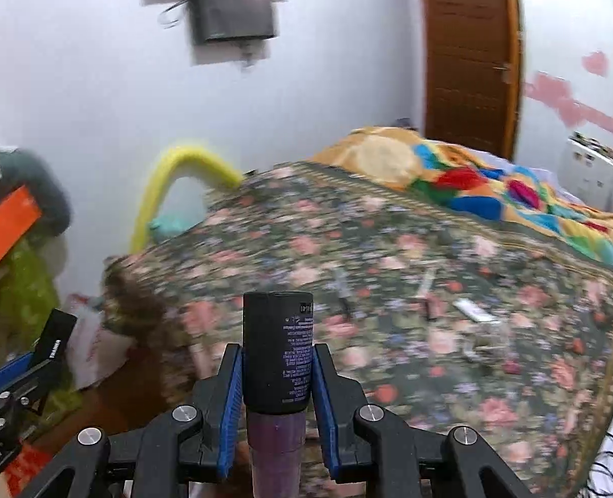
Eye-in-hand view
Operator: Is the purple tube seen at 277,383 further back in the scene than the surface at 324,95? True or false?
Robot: False.
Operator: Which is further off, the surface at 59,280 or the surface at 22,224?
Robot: The surface at 59,280.
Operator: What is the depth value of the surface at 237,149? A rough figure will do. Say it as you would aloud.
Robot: One hundred thirty-eight centimetres.
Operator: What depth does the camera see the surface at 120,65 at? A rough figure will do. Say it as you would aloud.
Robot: Eighty-three centimetres.
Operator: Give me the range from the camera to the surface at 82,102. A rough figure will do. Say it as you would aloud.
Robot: Seventy-eight centimetres.
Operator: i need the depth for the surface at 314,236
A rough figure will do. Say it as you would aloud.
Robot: Sixty-four centimetres.
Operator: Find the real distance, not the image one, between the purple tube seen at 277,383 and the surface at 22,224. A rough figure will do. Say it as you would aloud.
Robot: Seventy centimetres.
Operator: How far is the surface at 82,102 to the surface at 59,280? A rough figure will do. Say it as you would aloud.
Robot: Sixty-seven centimetres.
